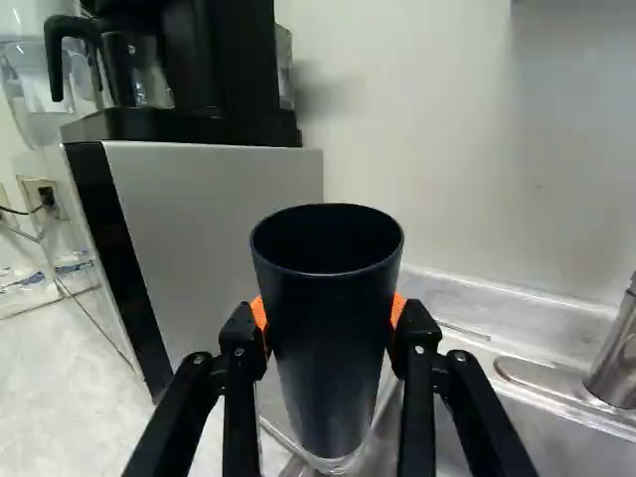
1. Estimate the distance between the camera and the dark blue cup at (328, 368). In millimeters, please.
113 millimetres
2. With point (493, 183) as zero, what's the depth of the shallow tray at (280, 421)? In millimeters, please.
-104 millimetres
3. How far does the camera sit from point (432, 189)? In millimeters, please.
441 millimetres
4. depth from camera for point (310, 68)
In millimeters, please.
499 millimetres
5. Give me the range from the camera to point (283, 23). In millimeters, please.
500 millimetres
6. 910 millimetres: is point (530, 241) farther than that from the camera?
No
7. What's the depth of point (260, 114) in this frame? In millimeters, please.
362 millimetres
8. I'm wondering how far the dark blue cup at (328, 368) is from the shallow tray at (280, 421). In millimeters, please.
237 millimetres
